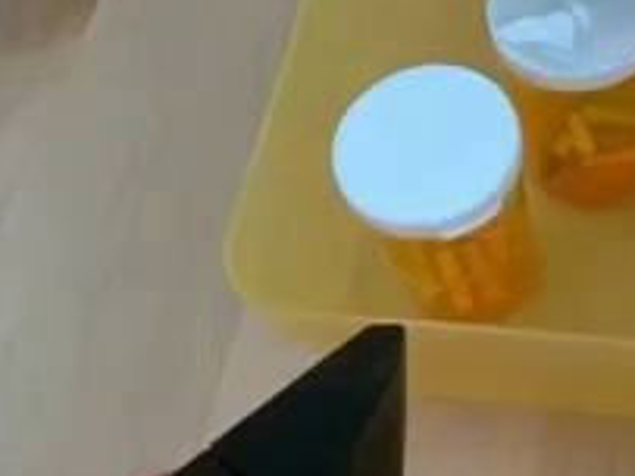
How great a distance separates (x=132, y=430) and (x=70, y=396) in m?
0.025

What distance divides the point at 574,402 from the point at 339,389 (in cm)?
18.3

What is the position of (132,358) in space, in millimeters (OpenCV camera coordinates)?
(-54, 36, 316)

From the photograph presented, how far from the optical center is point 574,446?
264mm

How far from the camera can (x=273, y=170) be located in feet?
0.830

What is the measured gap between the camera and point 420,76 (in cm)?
24.8

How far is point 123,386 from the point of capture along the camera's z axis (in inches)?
12.27

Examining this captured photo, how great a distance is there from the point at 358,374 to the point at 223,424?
21.0 centimetres

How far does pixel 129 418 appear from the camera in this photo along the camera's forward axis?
12.06 inches

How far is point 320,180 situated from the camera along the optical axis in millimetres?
268

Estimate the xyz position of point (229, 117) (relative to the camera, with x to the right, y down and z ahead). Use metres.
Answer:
(-0.028, -0.041, 0.350)

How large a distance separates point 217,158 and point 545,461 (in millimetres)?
149

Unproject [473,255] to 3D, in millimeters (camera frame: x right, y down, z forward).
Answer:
(38, 4, 242)

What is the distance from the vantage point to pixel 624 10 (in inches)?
9.45

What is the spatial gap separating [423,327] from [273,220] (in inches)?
2.13

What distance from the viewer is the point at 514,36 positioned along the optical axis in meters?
0.247

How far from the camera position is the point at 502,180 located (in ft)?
0.753
